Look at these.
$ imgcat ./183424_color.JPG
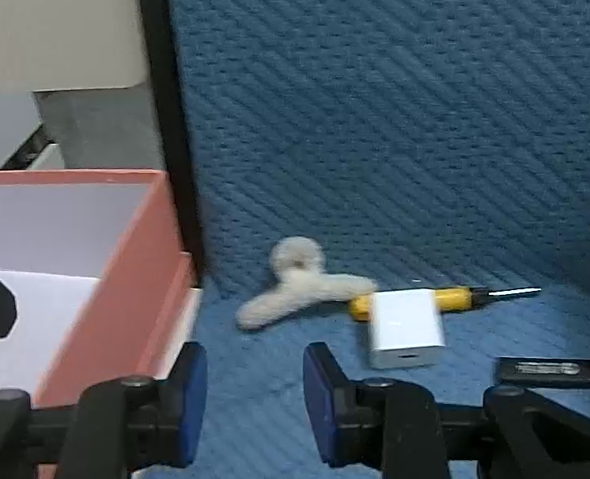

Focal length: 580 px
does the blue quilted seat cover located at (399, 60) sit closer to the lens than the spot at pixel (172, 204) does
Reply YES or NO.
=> YES
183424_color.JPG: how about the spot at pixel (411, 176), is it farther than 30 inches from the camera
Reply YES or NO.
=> NO
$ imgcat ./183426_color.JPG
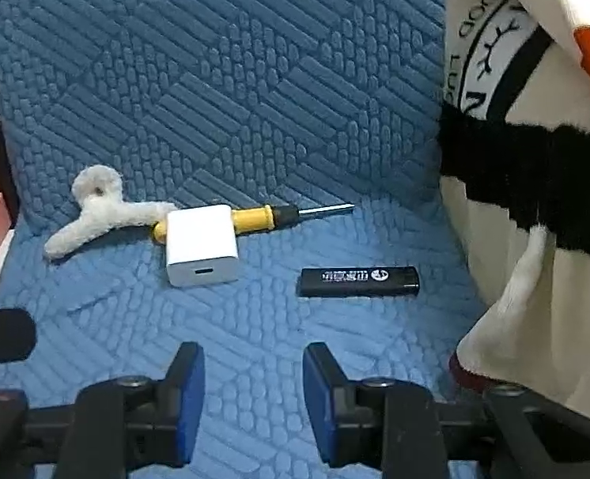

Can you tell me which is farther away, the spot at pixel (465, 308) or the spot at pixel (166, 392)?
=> The farther one is the spot at pixel (465, 308).
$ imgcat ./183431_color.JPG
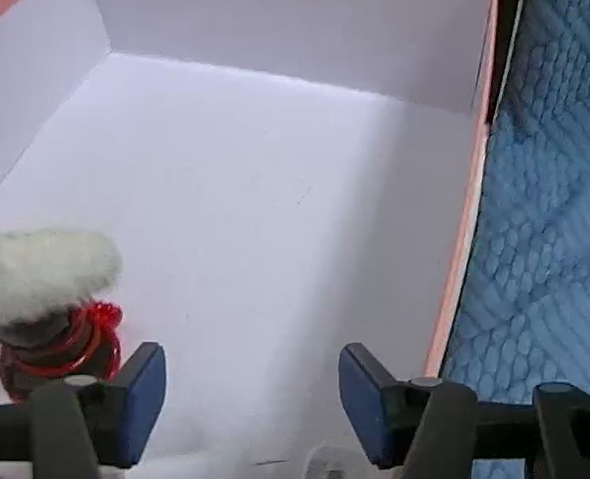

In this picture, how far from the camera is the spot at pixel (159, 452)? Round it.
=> Close to 11 inches.
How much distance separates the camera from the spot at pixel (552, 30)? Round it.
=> It's roughly 13 inches from the lens.
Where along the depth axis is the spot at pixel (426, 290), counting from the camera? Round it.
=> 13 inches.
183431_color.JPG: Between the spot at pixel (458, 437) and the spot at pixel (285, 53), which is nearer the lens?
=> The spot at pixel (458, 437), I think.
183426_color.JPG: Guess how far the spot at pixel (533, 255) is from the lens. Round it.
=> Somewhere near 11 inches.
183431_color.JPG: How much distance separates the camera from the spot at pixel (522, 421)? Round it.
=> It's about 3 inches away.
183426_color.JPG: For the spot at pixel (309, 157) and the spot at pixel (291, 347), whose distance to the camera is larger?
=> My answer is the spot at pixel (309, 157).
